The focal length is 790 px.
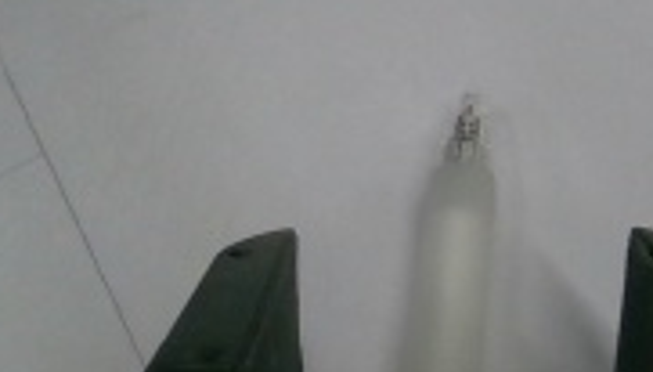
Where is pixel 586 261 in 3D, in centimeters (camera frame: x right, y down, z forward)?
(4.2, 1.2, 12.2)

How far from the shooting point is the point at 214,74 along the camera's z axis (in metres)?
0.157

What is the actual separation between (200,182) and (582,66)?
72 mm

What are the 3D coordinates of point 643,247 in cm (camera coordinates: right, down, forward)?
(3.7, 0.7, 8.8)

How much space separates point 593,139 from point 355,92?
44 mm

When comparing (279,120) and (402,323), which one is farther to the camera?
(279,120)

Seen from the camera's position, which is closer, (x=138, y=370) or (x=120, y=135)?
(x=138, y=370)

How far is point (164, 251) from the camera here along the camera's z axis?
0.458 feet

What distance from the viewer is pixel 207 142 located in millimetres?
149

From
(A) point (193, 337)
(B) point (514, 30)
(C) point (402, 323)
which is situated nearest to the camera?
(A) point (193, 337)

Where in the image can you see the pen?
(438, 359)

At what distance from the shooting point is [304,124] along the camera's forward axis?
0.481ft

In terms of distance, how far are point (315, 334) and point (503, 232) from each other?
0.115 ft

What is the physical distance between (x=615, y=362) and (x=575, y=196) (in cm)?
2.9

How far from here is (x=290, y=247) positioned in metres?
0.097

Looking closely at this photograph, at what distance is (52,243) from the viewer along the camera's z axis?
0.145m

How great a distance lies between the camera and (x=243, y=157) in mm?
146

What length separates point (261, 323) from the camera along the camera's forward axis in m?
0.079
